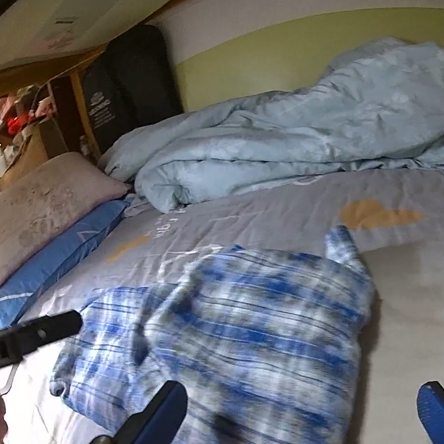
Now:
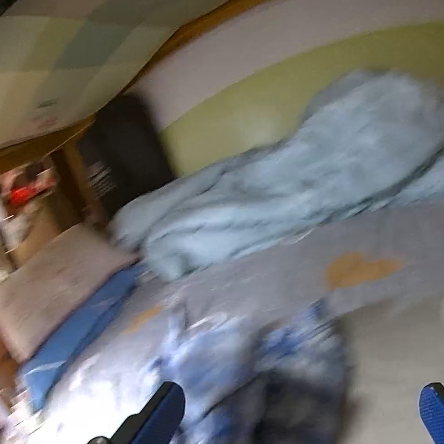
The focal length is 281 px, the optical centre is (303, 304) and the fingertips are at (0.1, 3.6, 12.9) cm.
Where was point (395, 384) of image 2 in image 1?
[427, 324]
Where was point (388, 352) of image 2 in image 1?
[419, 291]
